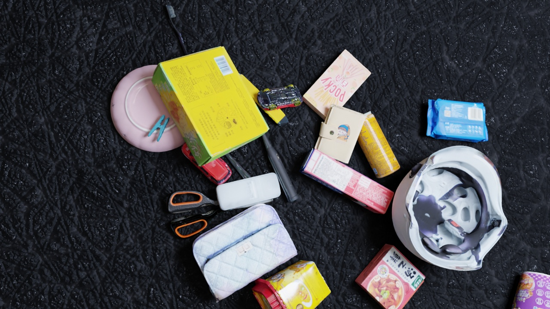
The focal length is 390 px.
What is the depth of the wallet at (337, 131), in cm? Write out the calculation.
Edges: (349, 108), (330, 157)
Actual size ≈ 11.4 cm
Size in the image = √((349 − 330)² + (157 − 108)²) = 53 px
Distance = focal length × actual size ÷ size in the image = 390 × 11.4 ÷ 53 = 83.9 cm
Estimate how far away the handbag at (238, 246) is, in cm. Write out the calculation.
Edges: (201, 272), (284, 226)
Actual size ≈ 19.4 cm
Size in the image = √((284 − 201)² + (272 − 226)²) = 95 px
Distance = focal length × actual size ÷ size in the image = 390 × 19.4 ÷ 95 = 79.6 cm
